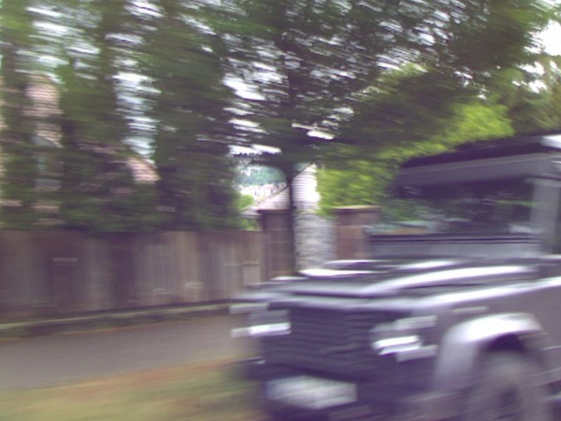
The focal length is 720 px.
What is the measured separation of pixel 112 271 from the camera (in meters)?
9.46

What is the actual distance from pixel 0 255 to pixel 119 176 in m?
1.94

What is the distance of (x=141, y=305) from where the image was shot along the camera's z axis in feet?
31.9

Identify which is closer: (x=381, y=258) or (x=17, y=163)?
(x=381, y=258)

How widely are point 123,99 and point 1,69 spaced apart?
3872 millimetres

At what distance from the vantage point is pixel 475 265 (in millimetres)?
4560

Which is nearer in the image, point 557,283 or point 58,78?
point 557,283

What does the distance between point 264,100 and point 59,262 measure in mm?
4041

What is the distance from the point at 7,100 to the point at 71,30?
3.60 meters

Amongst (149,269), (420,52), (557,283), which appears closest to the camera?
(557,283)

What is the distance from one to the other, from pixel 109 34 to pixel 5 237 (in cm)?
444

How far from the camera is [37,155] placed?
9.40m

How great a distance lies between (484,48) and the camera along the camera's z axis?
5.92 meters

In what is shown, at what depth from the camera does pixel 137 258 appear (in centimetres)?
970

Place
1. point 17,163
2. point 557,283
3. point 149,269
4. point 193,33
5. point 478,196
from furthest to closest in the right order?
point 149,269, point 17,163, point 478,196, point 193,33, point 557,283

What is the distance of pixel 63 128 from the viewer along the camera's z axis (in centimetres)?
933

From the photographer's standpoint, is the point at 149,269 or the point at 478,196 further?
the point at 149,269

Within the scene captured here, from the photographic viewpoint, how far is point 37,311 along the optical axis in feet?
28.8

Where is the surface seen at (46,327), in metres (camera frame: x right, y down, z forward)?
(-2.86, 1.37, 8.78)

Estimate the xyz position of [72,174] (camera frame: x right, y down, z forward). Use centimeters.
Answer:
(-267, -44, 923)

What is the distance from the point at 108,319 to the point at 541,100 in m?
12.1

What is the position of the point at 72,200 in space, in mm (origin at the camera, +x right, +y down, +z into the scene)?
(-2665, -125, 9218)

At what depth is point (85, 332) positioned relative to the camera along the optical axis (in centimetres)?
888
